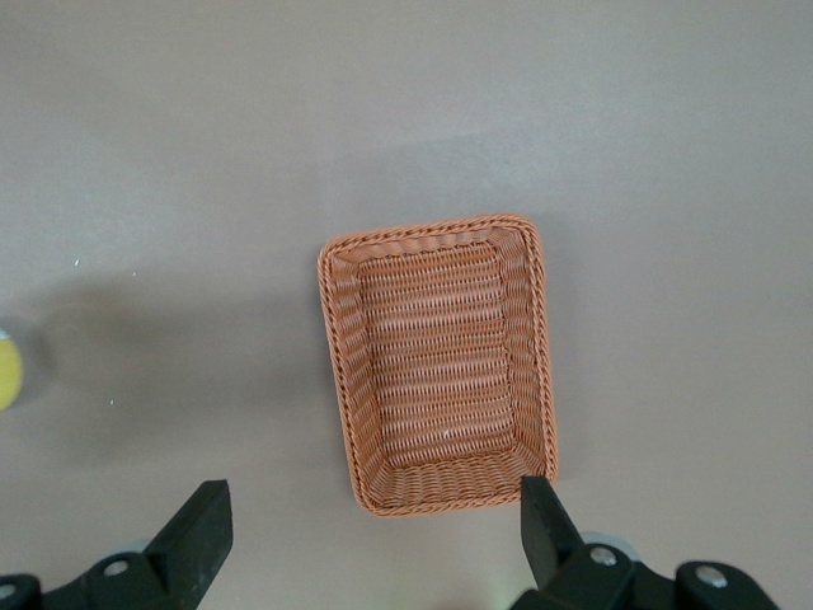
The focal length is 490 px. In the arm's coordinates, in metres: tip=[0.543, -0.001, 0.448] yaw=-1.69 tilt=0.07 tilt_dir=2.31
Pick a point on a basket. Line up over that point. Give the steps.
Basket: at (433, 308)
Where the gripper would land: (413, 295)
Error right in the image ≈ 0.024 m
Error up in the image ≈ -0.016 m
Image right, in the arm's axes = (cos(yaw), sin(yaw)) = (cos(-1.69), sin(-1.69)) = (-0.119, -0.993)
Image up, in the arm's axes = (-sin(yaw), cos(yaw)) = (0.993, -0.119)
Move = error right × image right + error up × image up = 0.024 × (-0.119, -0.993) + (-0.016) × (0.993, -0.119) = (-0.019, -0.022) m
New position = tip + move = (0.543, -0.001) + (-0.019, -0.022) = (0.524, -0.023) m
Distance to move = √((-0.019)² + (-0.022)²) = 0.029 m
Already lined up (within 0.02 m)? 0.029 ≥ 0.02, so no
